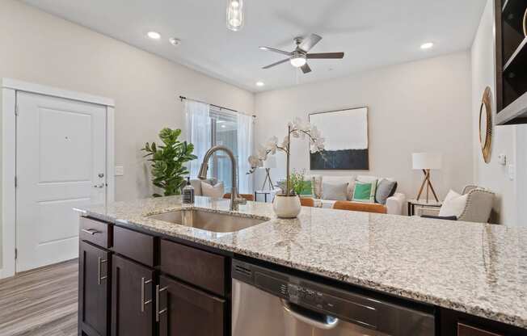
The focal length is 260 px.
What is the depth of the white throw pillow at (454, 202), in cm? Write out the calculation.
Endpoints: (452, 190), (445, 216)
Physical size ≈ 27.3 cm
Size in the image = √((452 − 445)² + (216 − 190)²) = 27 px
Depth = focal length × physical size / size in the image = 260 × 27.3 / 27 = 262.9 cm
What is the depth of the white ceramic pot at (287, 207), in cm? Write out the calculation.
Endpoints: (272, 206), (301, 206)
Physical size ≈ 15.1 cm
Size in the image = 301 − 272 = 29 px
Depth = focal length × physical size / size in the image = 260 × 15.1 / 29 = 135.4 cm
